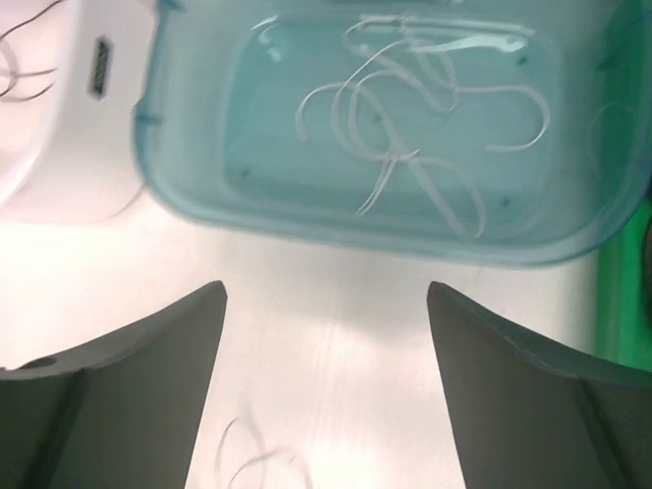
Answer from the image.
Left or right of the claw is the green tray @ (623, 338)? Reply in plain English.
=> With the gripper as reference, the green tray sits to the right.
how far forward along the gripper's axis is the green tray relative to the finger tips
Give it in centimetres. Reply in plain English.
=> The green tray lies ahead of the gripper tips, along the gripper axis, by 4.2 centimeters.
